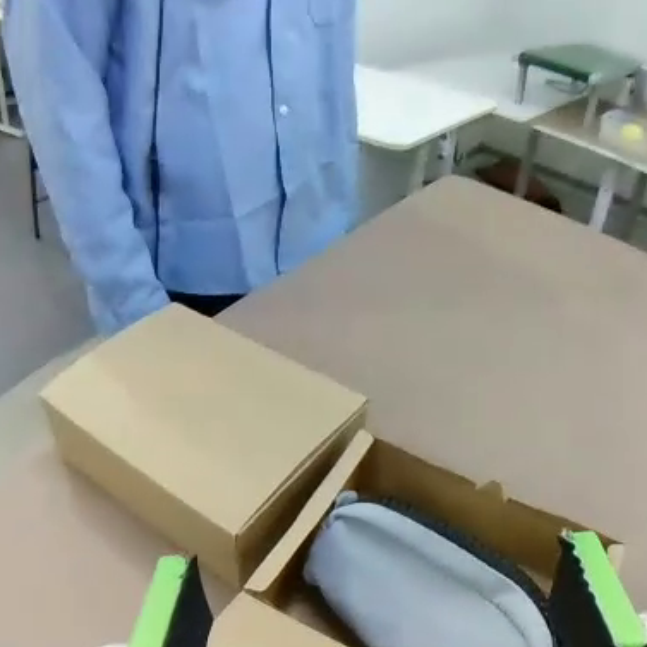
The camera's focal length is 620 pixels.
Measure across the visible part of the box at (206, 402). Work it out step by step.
True size ≈ 19.2 cm
Edges: (128, 509), (251, 342)
Apparent size = √((251 - 128)² + (509 - 342)²) = 207 px
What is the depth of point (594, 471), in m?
0.631
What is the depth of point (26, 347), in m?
1.858
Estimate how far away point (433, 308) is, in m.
0.810
